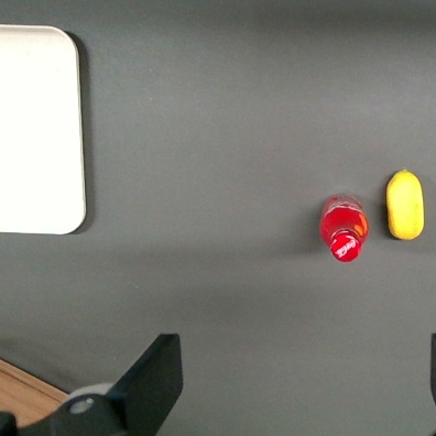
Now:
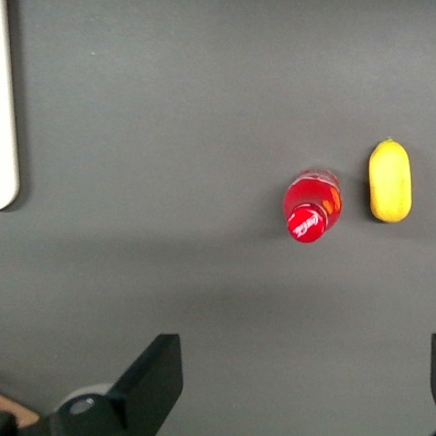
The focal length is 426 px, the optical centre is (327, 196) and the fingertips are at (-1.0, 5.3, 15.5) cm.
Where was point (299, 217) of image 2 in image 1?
[340, 242]
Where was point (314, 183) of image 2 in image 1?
[347, 211]
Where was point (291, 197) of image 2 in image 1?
[329, 224]
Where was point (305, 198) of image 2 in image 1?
[341, 225]
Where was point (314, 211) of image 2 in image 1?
[351, 237]
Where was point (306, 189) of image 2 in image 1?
[341, 217]
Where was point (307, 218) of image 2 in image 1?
[346, 242]
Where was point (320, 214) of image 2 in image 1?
[356, 238]
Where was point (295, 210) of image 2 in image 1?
[336, 236]
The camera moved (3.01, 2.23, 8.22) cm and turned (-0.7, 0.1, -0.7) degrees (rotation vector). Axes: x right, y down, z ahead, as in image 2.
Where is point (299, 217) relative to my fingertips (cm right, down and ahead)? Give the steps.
Match in image 1: (340, 242)
Lens distortion: small
With the camera's turn undone = (340, 242) rotated by (0.7, -0.1, 0.7) degrees = (339, 237)
Shift in x = 339 - 299 = 40 px
Pixels from centre = 339 - 327 = 12 px
Depth = (focal length × move right - pixels from centre × move ahead) / shift = (426 × 3.01 - 12 × 8.22) / 40 = (1282.26 - 98.64) / 40 = 1183.62 / 40 = 29.6 cm
Right of the camera = (x - centre x) × depth / focal length = (299 - 327) × 29.6 / 426 = -1.9 cm
Down from the camera = (y - centre y) × depth / focal length = (217 - 196) × 29.6 / 426 = 1.5 cm
From the fingertips = (right, down, depth) - fingertips = (-1.9, 1.5, 29.6) - (-1.0, 5.3, 15.5) = (-0.9, -3.8, 14.1) cm
If I closed now, would that point be between the fingertips? no
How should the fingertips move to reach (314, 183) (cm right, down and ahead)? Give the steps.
Match in image 1: (347, 211)
Lens distortion: small
With the camera's turn undone = (347, 211) rotated by (0.7, -0.1, 0.7) degrees = (346, 206)
Shift in x = 346 - 314 = 32 px
Pixels from centre = 346 - 327 = 19 px
Depth = (focal length × move right - pixels from centre × move ahead) / shift = (426 × 3.01 - 19 × 8.22) / 32 = (1282.26 - 156.18) / 32 = 1126.08 / 32 = 35.2 cm
Right of the camera = (x - centre x) × depth / focal length = (314 - 327) × 35.2 / 426 = -1.1 cm
Down from the camera = (y - centre y) × depth / focal length = (183 - 196) × 35.2 / 426 = -1.1 cm
From the fingertips = (right, down, depth) - fingertips = (-1.1, -1.1, 35.2) - (-1.0, 5.3, 15.5) = (-0.1, -6.4, 19.7) cm
If I closed now, would that point be between the fingertips? no
